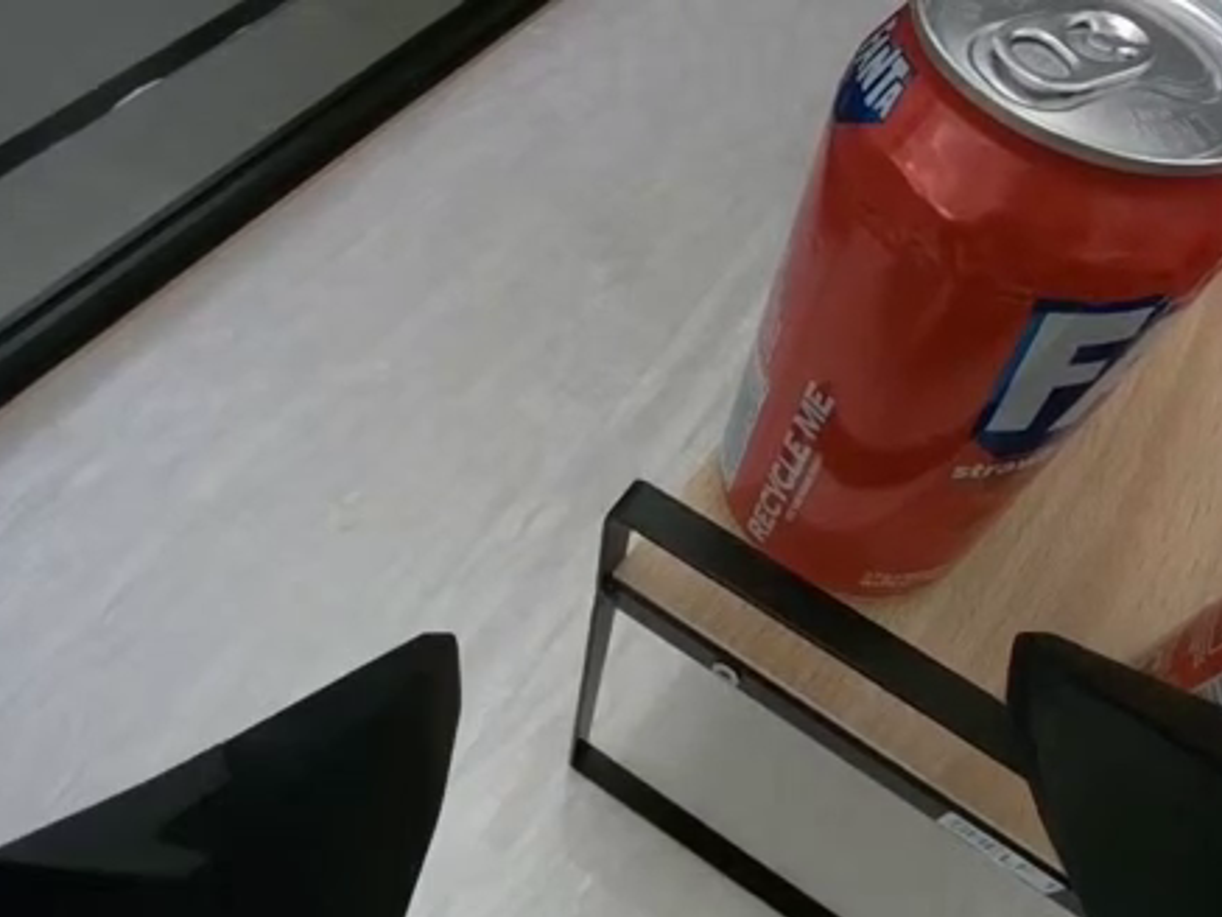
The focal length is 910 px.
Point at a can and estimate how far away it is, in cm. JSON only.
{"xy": [1030, 199], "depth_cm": 11.8}
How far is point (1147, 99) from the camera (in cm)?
12.1
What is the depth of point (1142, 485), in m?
0.245
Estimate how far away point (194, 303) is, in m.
0.421
